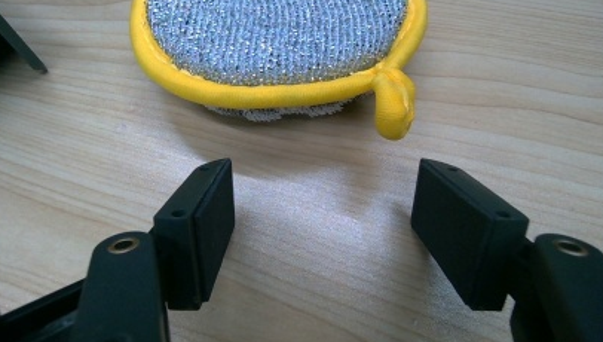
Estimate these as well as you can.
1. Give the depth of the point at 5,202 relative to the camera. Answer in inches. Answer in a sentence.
Its depth is about 4.4 in.
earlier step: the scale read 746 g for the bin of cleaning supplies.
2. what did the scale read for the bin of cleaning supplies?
746 g
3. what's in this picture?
a robot gripper's two black fingers are open over a light wood-look surface, with a silvery scrubbing pad with yellow trim just ahead of them.
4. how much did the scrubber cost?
i can't tell its price from a photo.
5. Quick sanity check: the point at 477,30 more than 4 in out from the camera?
Yes.
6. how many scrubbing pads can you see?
there's just one scrubbing pad.
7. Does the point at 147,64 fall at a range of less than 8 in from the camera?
Yes.
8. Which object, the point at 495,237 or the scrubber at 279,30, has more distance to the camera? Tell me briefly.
Looks like the scrubber at 279,30.
